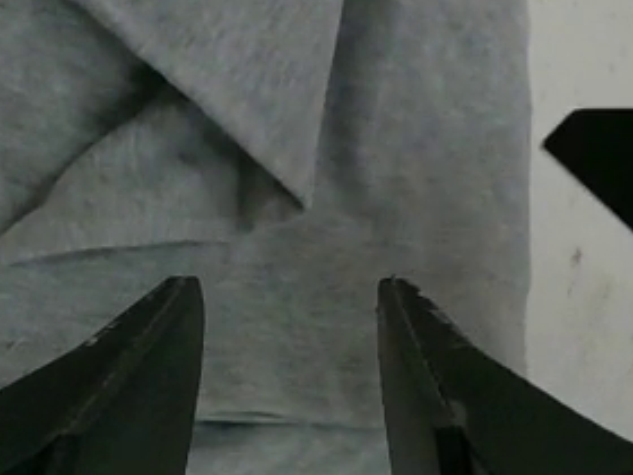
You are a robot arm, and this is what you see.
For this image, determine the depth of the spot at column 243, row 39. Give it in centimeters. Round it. 21 cm
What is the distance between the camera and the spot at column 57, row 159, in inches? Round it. 8 in
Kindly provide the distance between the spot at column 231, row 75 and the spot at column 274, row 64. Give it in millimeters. 14 mm
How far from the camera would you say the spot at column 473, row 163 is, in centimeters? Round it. 30 cm
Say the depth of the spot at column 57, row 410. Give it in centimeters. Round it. 9 cm
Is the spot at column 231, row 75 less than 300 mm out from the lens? yes
